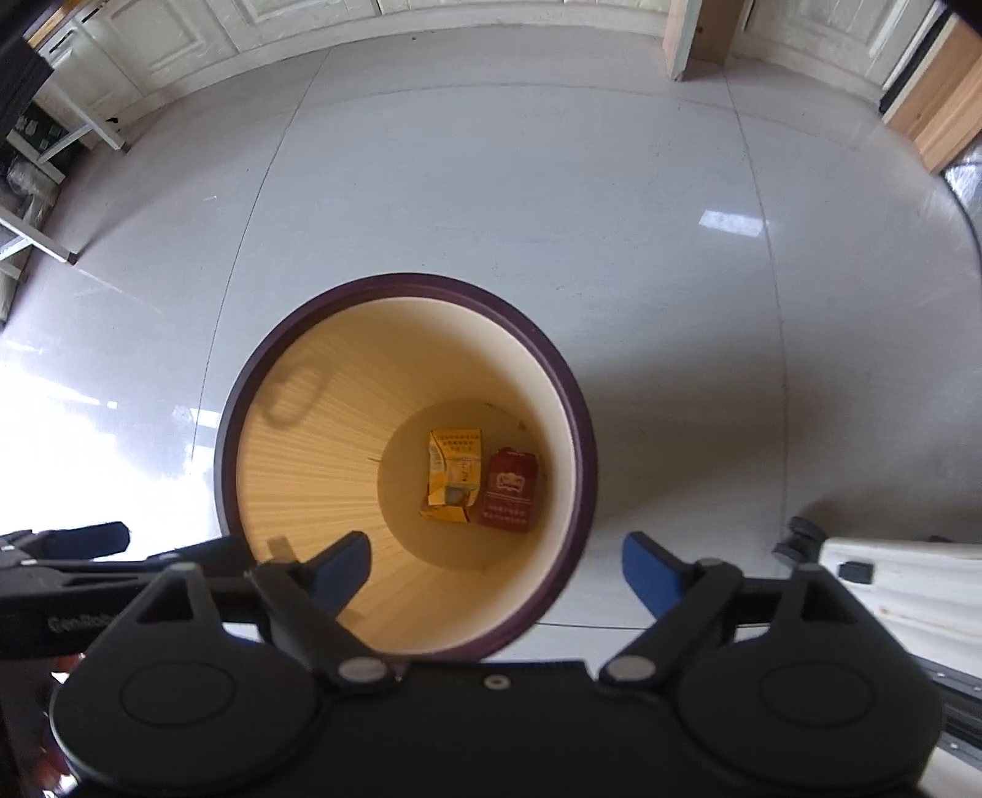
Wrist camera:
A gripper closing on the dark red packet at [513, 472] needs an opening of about 2.0 inches.
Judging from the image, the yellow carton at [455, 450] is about 3.8 inches long.
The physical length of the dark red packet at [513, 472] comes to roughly 3.3 inches.
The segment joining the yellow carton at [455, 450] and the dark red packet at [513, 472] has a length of 2.5 inches.
